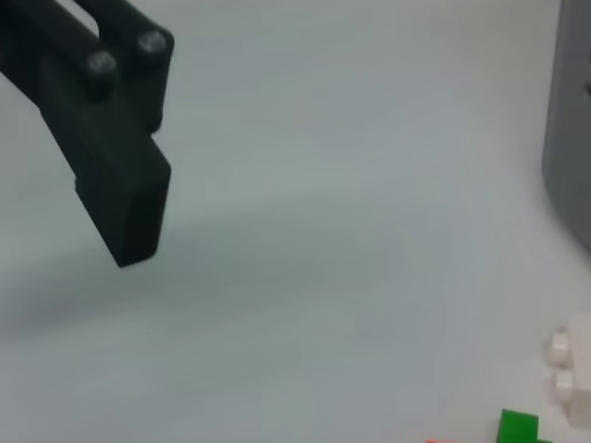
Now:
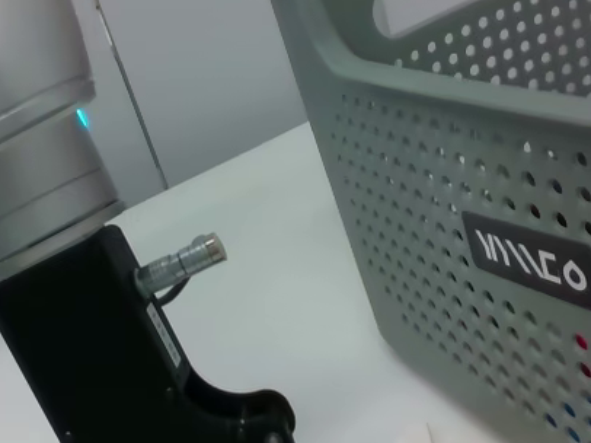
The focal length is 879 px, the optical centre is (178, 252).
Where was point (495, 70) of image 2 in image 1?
out of view
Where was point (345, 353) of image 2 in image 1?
[482, 195]
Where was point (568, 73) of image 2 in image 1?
out of view
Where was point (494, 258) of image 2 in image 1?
out of view
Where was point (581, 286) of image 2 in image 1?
out of view
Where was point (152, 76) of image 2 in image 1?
out of view
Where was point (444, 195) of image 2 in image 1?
out of view
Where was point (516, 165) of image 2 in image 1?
out of view
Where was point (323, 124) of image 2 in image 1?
out of view
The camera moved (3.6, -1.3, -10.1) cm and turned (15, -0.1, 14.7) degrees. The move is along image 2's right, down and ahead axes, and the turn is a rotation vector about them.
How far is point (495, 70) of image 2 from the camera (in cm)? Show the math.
In image 1: out of view, so can't triangulate
Estimated depth ≈ 43.6 cm
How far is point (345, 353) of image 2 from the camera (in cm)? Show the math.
In image 1: (482, 195)
Lens distortion: small
With the camera's turn undone = (482, 195) rotated by (-15, 0.1, -14.7) degrees = (491, 348)
Parallax in x = 491 - 345 = 146 px
Pixels from centre = 491 - 178 = 313 px
Depth = (focal length * move right - pixels from centre * move ahead) / parallax = (879 * 3.6 - 313 * (-10.1)) / 146 = (3164.4 - (-3161.3)) / 146 = 6325.7 / 146 = 43.3 cm
